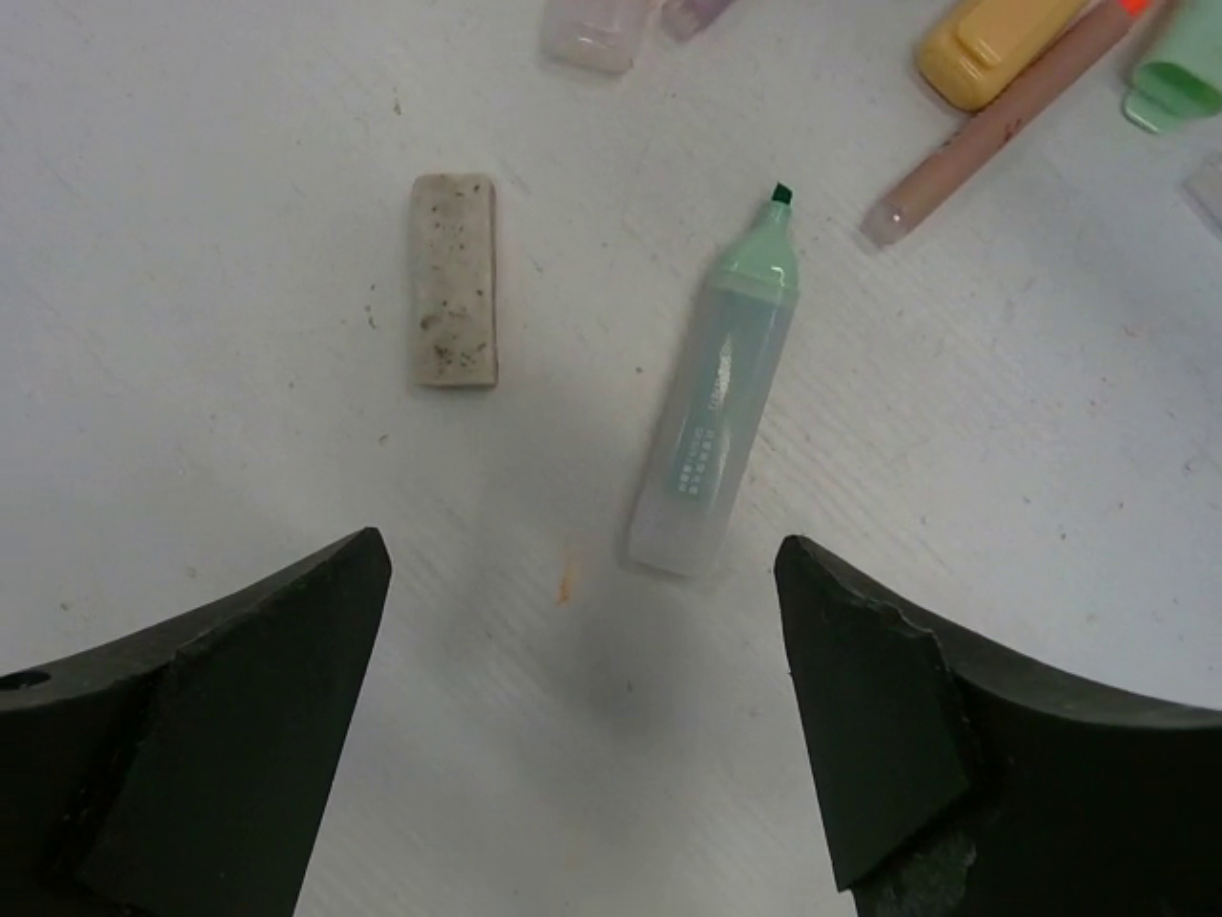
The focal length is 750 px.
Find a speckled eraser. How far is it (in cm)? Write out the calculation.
Location: (451, 237)
Edge pixels: (450, 174), (455, 386)
Size in pixels = √((455 − 450)² + (386 − 174)²) = 212 px
Actual size ≈ 5.4 cm
Distance from the camera = focal length × actual size ÷ size in pixels = 750 × 5.4 ÷ 212 = 19.1 cm
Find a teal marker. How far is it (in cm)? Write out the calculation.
Location: (745, 314)
Edge pixels: (664, 569), (783, 186)
Size in pixels = √((783 − 664)² + (569 − 186)²) = 401 px
Actual size ≈ 10.3 cm
Distance from the camera = focal length × actual size ÷ size in pixels = 750 × 10.3 ÷ 401 = 19.3 cm
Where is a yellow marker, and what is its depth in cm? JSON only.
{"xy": [986, 42], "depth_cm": 18.1}
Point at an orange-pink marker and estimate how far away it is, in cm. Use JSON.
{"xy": [944, 172], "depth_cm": 19.0}
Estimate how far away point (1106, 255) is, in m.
0.198
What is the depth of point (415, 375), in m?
0.193
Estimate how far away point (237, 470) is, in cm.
20.5
